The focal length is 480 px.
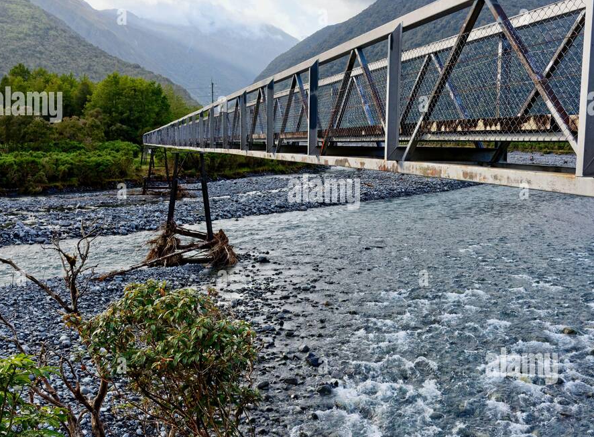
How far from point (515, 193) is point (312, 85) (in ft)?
103

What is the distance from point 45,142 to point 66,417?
152ft

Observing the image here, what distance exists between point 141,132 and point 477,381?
6548cm

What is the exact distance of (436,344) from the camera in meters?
9.81

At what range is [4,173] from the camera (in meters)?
33.2

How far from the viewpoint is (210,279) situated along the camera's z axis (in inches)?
570

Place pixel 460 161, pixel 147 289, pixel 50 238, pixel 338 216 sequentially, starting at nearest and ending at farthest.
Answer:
pixel 147 289 < pixel 460 161 < pixel 50 238 < pixel 338 216

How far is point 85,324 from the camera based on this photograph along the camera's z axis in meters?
4.73

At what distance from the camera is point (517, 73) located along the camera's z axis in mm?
5920

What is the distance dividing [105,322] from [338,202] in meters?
26.5

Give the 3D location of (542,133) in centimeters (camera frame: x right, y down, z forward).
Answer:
(260, -90, 493)

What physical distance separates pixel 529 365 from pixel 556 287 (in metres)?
5.34

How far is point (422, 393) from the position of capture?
810 cm

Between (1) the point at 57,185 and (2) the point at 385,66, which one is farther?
(1) the point at 57,185

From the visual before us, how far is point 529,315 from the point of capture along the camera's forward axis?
11.2 meters

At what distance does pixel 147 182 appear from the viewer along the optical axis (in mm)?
34818

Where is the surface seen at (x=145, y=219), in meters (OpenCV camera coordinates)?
(-7.33, 0.05, 23.62)

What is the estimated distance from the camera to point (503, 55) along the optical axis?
4.92 meters

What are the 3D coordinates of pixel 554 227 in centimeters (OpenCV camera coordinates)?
(1213, 43, 2176)

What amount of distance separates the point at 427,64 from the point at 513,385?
5.77 meters

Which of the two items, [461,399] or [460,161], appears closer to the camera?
[460,161]

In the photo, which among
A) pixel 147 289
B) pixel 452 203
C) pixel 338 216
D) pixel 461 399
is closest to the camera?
pixel 147 289

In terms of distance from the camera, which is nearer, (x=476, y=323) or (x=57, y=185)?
(x=476, y=323)
